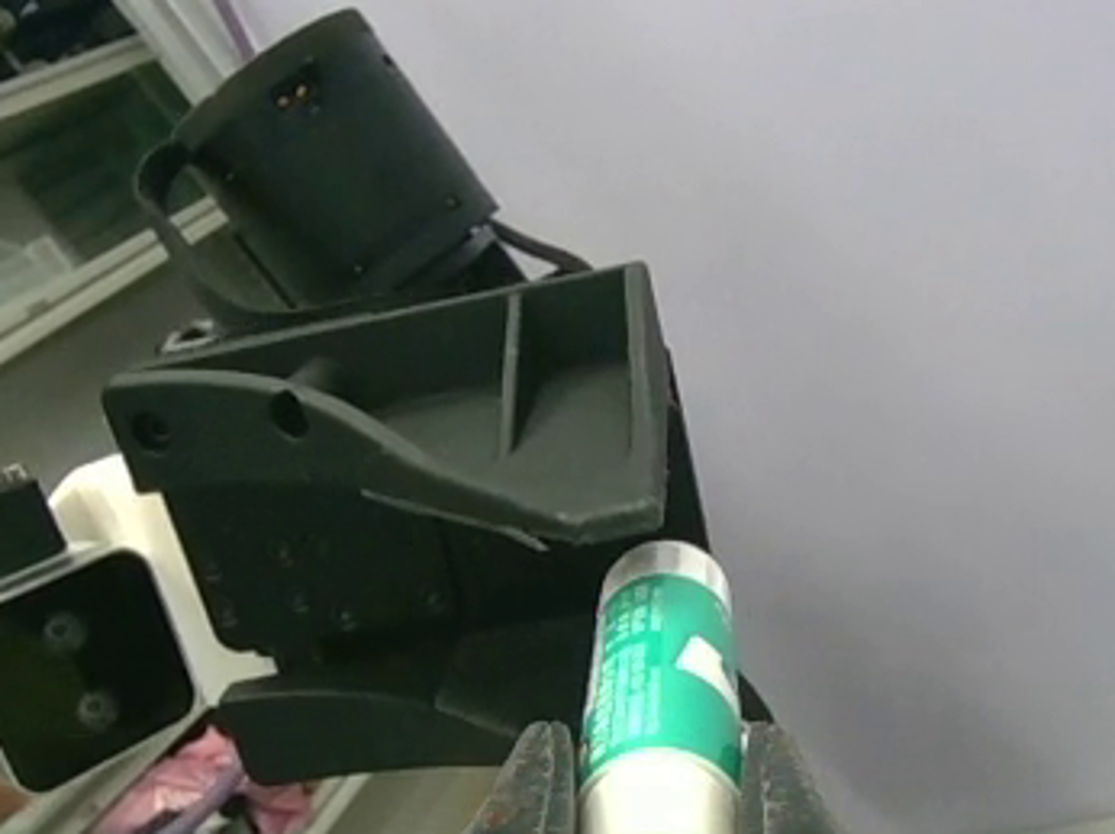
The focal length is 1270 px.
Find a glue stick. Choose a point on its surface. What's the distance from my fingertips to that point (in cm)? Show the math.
Where the fingertips would meet: at (681, 754), depth ≈ 14.9 cm
Glue stick: at (662, 755), depth ≈ 13.0 cm
Forward = object depth - fingertip depth = 13.0 - 14.9 = -1.9 cm
Right of the fingertips ≈ -0.1 cm
Down from the fingertips ≈ -0.2 cm
Distance = √(forward² + right² + down²) = √((-1.9)² + (-0.1)² + (-0.2)²) = 1.9 cm
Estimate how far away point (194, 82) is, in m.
0.644
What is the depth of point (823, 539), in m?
0.699
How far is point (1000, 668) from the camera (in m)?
0.712
